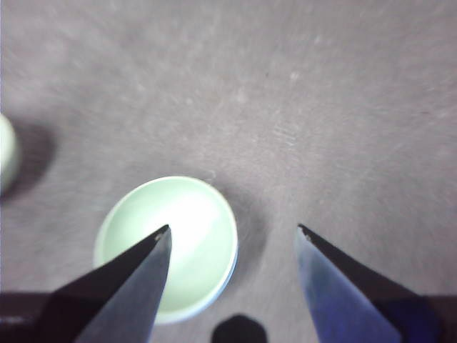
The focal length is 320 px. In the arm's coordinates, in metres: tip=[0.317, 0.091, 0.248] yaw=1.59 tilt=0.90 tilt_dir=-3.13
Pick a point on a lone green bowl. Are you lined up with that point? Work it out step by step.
Lone green bowl: pixel (6, 153)
Where the gripper would land if lowered vertically: (227, 308)
Offset right in the picture ≈ -0.260 m
Offset up in the picture ≈ 0.156 m
Picture right, in the arm's axes = (cos(yaw), sin(yaw)) = (cos(1.59), sin(1.59)) = (-0.019, 1.000)
Picture up, in the arm's axes = (-sin(yaw), cos(yaw)) = (-1.000, -0.019)
Move = offset right × picture right + offset up × picture up = -0.260 × (-0.019, 1.000) + 0.156 × (-1.000, -0.019) = (-0.151, -0.263) m
New position = tip + move = (0.317, 0.091) + (-0.151, -0.263) = (0.166, -0.172) m
Length of the move = √((-0.151)² + (-0.263)²) = 0.303 m
Lined up (within 0.02 m)? 0.303 ≥ 0.02, so no
